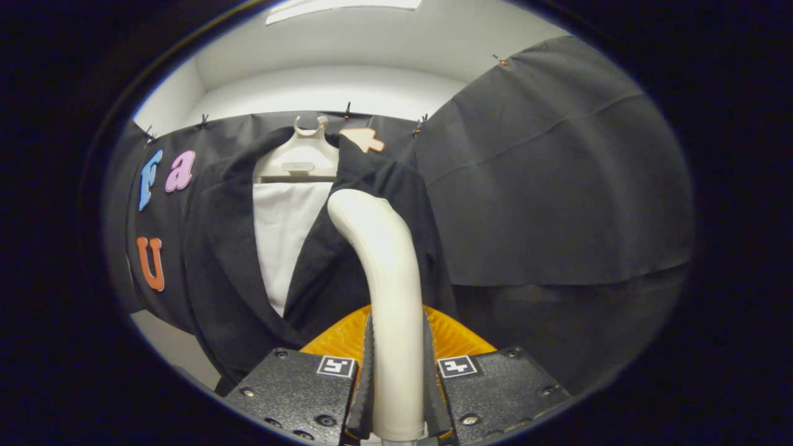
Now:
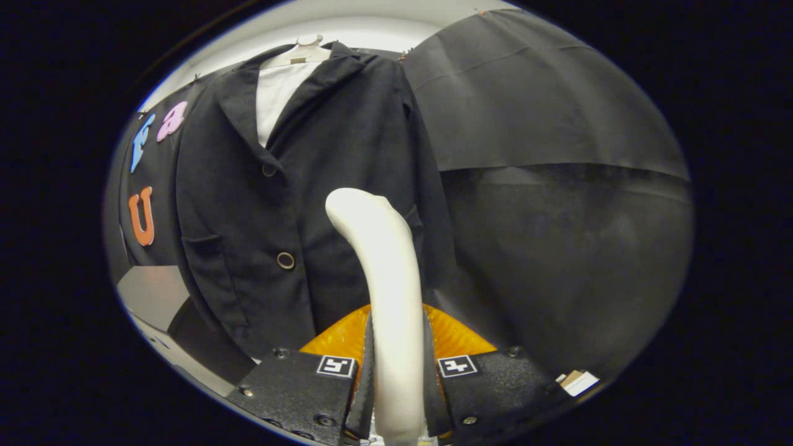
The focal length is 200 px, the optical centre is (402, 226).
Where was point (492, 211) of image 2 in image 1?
[508, 324]
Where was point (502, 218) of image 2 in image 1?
[517, 330]
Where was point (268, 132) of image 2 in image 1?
[278, 303]
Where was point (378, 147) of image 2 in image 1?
hidden
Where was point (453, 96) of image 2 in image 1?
[473, 197]
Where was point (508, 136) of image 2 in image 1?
[531, 253]
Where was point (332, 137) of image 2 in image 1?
hidden
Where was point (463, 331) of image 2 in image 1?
on the gripper
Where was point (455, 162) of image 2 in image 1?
[473, 274]
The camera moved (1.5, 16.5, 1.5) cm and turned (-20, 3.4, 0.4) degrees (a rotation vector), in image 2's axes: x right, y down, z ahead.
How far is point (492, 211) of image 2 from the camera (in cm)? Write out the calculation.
In image 1: (508, 324)
Lens distortion: too large to triangulate
Depth ~ 44.9 cm
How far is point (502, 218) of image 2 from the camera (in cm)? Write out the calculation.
In image 1: (517, 330)
Lens distortion: too large to triangulate
Depth ~ 42.9 cm
